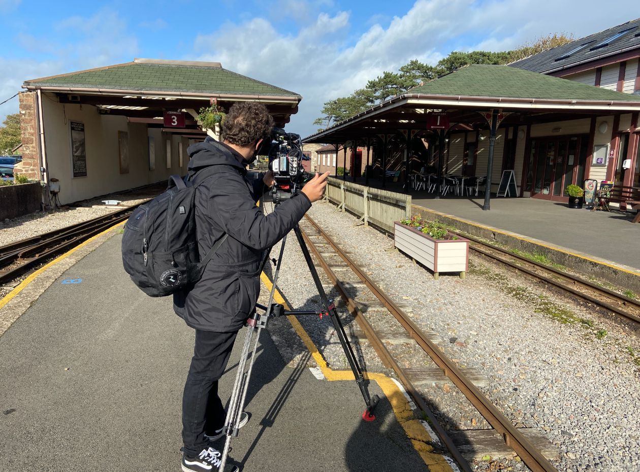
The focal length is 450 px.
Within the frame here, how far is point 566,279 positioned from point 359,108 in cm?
5903

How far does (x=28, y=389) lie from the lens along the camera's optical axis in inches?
131

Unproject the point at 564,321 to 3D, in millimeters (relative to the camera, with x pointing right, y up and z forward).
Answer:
(2968, -1035, 5516)

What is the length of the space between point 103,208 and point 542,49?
47.3m

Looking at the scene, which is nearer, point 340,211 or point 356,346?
point 356,346

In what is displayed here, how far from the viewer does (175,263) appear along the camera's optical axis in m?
2.13

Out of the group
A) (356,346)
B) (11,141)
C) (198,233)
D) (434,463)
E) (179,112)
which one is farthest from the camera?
(11,141)

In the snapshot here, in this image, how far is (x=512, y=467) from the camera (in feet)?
9.04

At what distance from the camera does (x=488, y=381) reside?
12.7 feet

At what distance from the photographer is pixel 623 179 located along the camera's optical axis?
551 inches

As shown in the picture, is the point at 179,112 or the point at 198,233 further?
the point at 179,112

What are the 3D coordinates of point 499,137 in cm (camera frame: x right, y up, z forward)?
(812, 447, 2050)

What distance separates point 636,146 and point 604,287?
361 inches

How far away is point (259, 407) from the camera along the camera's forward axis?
3.19 meters

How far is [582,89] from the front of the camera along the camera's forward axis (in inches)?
571

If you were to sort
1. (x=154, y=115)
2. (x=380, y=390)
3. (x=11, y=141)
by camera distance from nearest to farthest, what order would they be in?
1. (x=380, y=390)
2. (x=154, y=115)
3. (x=11, y=141)

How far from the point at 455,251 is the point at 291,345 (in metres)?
3.95

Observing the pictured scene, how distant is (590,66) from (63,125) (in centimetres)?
1924

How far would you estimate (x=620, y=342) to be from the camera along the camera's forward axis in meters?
4.86

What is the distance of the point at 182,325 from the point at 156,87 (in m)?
11.8

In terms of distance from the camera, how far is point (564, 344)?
15.6 ft

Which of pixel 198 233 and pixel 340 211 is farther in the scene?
pixel 340 211

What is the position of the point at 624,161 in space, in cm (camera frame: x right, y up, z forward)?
(935, 230, 1395)
